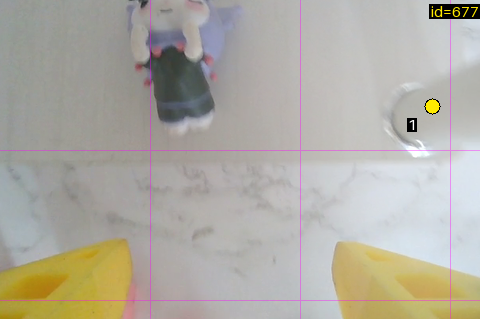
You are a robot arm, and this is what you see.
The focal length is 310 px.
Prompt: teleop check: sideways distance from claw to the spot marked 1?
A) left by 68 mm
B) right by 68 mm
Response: B)

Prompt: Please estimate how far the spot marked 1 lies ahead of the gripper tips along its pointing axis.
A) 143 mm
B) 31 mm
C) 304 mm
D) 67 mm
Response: B)

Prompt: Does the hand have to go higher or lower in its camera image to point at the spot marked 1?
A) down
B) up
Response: B)

